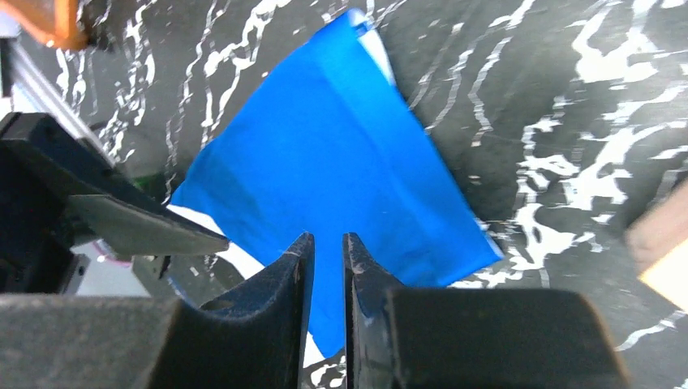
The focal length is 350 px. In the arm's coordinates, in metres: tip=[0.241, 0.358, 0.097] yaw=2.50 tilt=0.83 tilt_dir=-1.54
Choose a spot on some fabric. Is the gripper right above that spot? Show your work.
Fabric: pixel (321, 165)
Going straight down, the gripper lands at: (399, 201)
Error right in the image ≈ -0.059 m
Error up in the image ≈ 0.015 m
Image right, in the arm's axes = (cos(yaw), sin(yaw)) = (cos(2.50), sin(2.50)) = (-0.801, 0.598)
Image up, in the arm's axes = (-sin(yaw), cos(yaw)) = (-0.598, -0.801)
Move = error right · image right + error up · image up = -0.059 · (-0.801, 0.598) + 0.015 · (-0.598, -0.801) = (0.038, -0.047) m
Goal = tip + move = (0.241, 0.358) + (0.038, -0.047) = (0.279, 0.311) m
Length of the move = √(0.038² + (-0.047)²) = 0.060 m
Lined up (within 0.02 m)? 0.060 ≥ 0.02, so no
